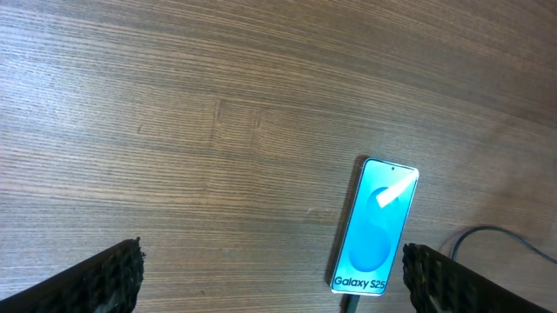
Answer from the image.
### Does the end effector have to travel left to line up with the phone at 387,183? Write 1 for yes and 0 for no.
0

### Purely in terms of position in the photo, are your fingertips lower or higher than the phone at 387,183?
The fingertips are lower in the photo.

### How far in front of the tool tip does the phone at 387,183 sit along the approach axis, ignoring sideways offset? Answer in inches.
Along the tool axis, the phone at 387,183 sits beyond the tool tip by 7.2in.

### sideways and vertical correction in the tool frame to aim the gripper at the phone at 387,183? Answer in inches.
Aligning the claw with the phone at 387,183 in gripper coordinates takes 4.5in to the right and 3.2in down.

